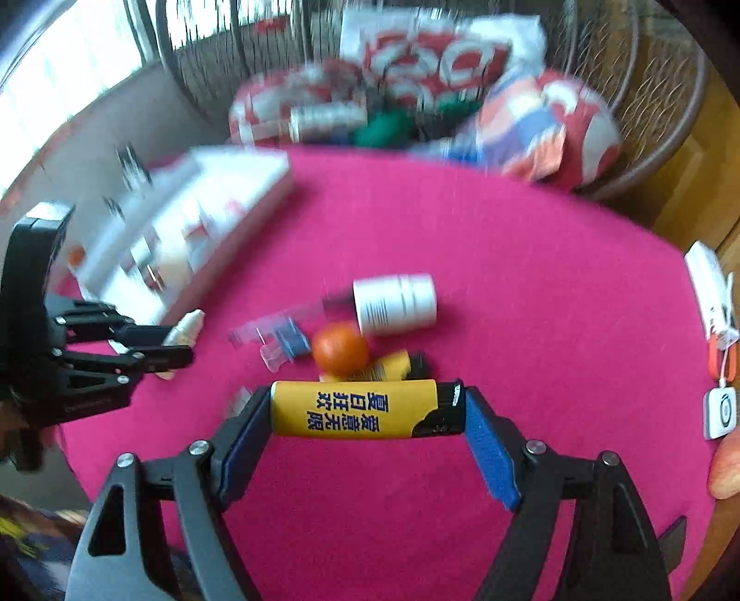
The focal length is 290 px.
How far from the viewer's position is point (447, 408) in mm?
101

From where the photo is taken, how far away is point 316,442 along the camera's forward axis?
0.620 feet

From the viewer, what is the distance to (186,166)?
368 mm

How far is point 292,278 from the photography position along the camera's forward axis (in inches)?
10.23

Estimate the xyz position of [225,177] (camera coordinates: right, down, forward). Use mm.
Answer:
(-220, -208, 364)

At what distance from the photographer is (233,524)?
159mm

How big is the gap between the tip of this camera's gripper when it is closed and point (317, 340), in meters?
0.080

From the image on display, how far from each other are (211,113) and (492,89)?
57.9 centimetres

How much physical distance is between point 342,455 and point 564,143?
0.375 m

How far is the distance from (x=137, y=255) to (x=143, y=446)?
0.794 ft

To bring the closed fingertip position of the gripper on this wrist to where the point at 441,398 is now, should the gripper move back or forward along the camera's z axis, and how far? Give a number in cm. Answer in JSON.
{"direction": "back", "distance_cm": 2.7}

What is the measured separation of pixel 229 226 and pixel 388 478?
271mm

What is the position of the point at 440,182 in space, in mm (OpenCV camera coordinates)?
(84, -150, 300)

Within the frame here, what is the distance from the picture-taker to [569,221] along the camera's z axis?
0.253m

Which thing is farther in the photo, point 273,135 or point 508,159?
point 273,135

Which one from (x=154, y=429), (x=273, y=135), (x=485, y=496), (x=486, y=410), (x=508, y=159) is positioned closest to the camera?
(x=486, y=410)

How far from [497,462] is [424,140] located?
19.02 inches

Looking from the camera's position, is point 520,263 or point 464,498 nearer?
point 464,498

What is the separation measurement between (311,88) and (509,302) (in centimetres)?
52.2

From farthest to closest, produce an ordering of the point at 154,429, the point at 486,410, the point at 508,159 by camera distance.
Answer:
1. the point at 508,159
2. the point at 154,429
3. the point at 486,410

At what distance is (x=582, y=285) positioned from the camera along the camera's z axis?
21.7 cm

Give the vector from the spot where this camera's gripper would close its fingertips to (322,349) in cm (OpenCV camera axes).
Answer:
(-3.2, -1.1, 6.2)

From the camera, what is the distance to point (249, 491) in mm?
173

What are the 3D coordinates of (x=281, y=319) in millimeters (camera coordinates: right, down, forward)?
(-75, 7, 240)

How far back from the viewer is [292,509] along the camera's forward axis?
0.542 ft

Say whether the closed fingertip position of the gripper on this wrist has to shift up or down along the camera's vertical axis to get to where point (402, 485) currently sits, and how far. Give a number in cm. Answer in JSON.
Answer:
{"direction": "down", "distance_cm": 8.2}
